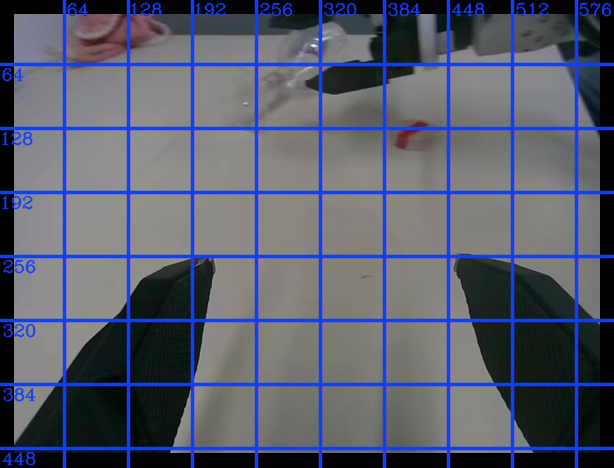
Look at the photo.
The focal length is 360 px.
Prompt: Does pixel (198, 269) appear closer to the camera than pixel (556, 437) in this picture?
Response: No.

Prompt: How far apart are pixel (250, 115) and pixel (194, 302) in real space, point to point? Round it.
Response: 36 cm.

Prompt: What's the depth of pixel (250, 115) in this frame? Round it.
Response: 41 cm.

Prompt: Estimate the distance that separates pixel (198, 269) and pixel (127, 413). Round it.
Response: 4 cm.

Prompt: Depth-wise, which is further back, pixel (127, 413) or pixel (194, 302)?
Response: Pixel (194, 302).

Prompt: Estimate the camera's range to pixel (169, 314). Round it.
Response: 7 cm.

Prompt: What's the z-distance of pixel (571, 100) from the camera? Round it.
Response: 40 cm.

